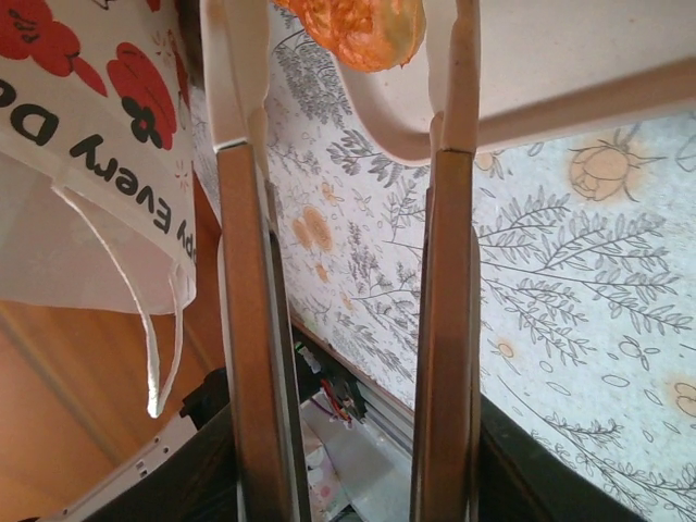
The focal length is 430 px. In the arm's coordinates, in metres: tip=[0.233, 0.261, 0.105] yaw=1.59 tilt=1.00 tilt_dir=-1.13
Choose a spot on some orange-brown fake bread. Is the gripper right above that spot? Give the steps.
Orange-brown fake bread: at (373, 35)
Where the gripper would land: (605, 235)
Error right in the picture ≈ -0.089 m
Error up in the picture ≈ 0.041 m
Picture right, in the arm's axes = (cos(yaw), sin(yaw)) = (cos(1.59), sin(1.59)) = (-0.019, 1.000)
Picture up, in the arm's axes = (-sin(yaw), cos(yaw)) = (-1.000, -0.019)
Move = error right * picture right + error up * picture up = -0.089 * (-0.019, 1.000) + 0.041 * (-1.000, -0.019) = (-0.039, -0.090) m
Target = tip + move = (0.233, 0.261) + (-0.039, -0.090) = (0.194, 0.171) m
Distance to move = sqrt((-0.039)^2 + (-0.090)^2) = 0.098 m
Lined up (within 0.02 m)? 0.098 >= 0.02, so no
